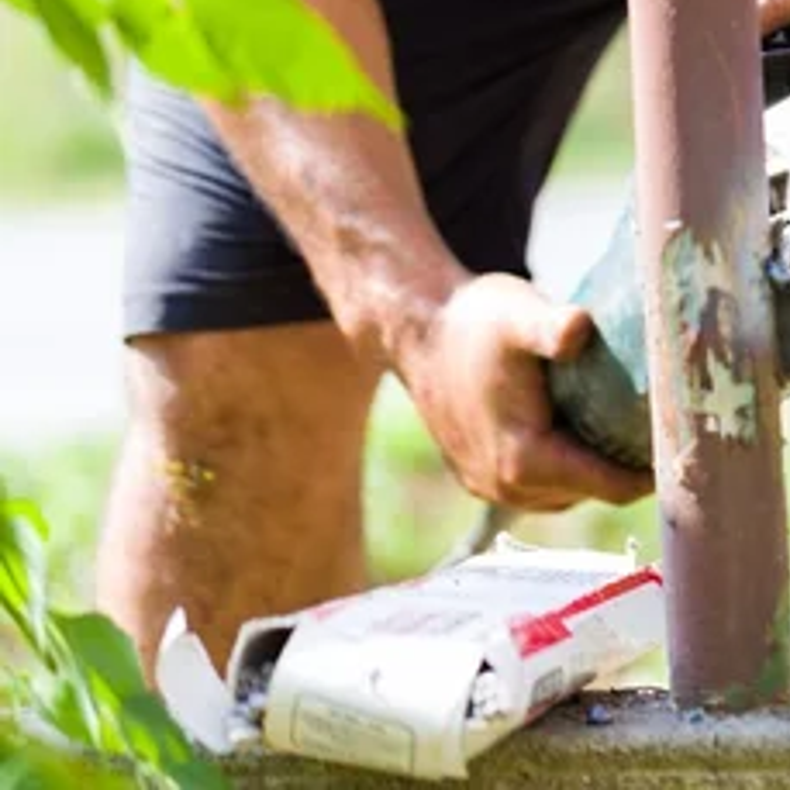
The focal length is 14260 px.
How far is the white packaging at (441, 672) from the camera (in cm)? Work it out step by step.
Opposite edges: (170, 716), (665, 598)
True span ≈ 21.5 cm
Apparent span = sqrt((665 - 170)^2 + (716 - 598)^2) = 509 px
Depth = focal length * true span / apparent span = 14260 * 21.5 / 509 = 602.3 cm
